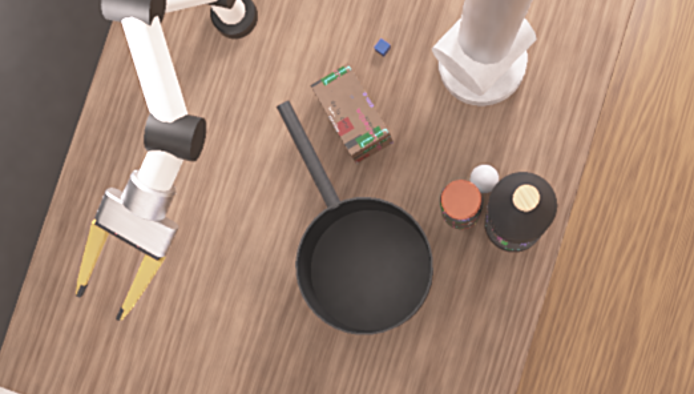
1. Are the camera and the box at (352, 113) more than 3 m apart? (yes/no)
no
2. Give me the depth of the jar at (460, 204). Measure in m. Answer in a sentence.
It's roughly 1.41 m from the lens.
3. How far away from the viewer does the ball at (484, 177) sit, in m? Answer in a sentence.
The depth is 1.50 m.
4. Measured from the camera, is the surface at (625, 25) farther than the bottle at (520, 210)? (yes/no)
yes
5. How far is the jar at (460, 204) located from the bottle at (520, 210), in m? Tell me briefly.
Somewhere around 0.17 m.
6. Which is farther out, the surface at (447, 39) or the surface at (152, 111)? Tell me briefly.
Probably the surface at (447, 39).
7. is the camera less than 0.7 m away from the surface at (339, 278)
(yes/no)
no
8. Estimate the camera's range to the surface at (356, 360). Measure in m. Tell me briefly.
About 1.53 m from the camera.
